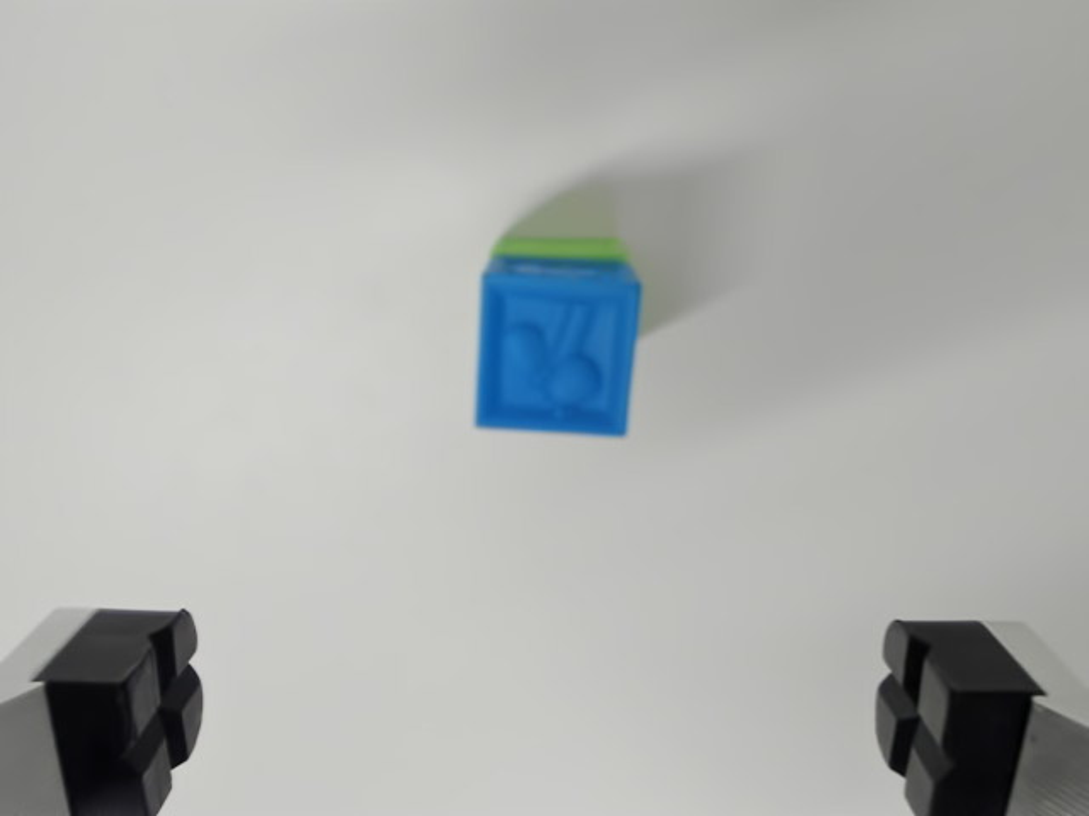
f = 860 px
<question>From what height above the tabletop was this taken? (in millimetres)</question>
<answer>About 390 mm.</answer>
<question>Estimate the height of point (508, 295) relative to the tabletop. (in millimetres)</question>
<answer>About 104 mm.</answer>
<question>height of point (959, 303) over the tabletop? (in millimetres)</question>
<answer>About 0 mm.</answer>
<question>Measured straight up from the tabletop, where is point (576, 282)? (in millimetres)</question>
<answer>About 102 mm.</answer>
